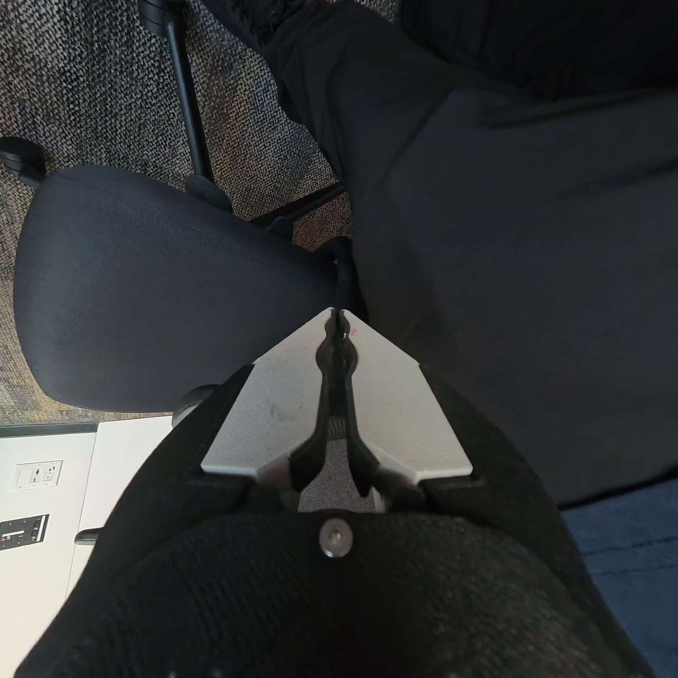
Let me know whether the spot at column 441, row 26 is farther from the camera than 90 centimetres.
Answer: no
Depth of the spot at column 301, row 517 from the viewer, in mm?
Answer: 52 millimetres
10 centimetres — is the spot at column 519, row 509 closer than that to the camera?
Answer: yes
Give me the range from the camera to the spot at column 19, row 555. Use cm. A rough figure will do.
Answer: 129 centimetres
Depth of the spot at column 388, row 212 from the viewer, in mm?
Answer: 194 millimetres
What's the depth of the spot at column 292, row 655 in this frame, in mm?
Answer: 38 millimetres
